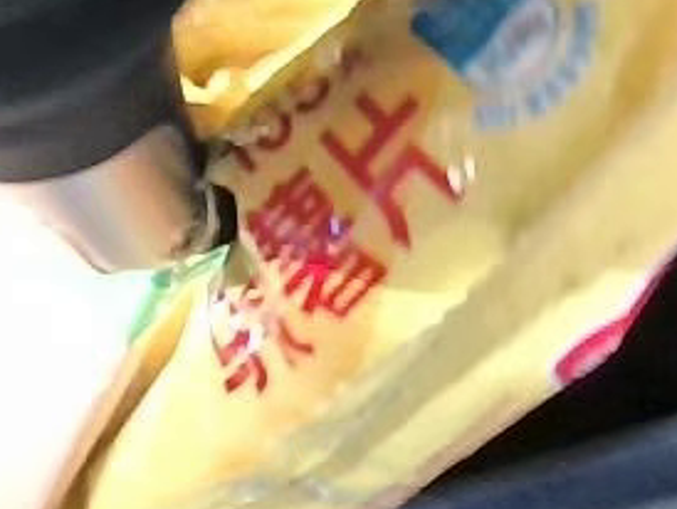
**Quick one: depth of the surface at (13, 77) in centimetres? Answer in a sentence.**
The camera is 6.7 cm from the surface at (13, 77).

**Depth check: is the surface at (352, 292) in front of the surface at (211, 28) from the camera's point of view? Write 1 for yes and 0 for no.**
1

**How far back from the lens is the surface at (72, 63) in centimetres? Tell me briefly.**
Depth: 6.9 cm.

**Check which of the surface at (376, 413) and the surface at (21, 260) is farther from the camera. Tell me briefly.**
Probably the surface at (21, 260).

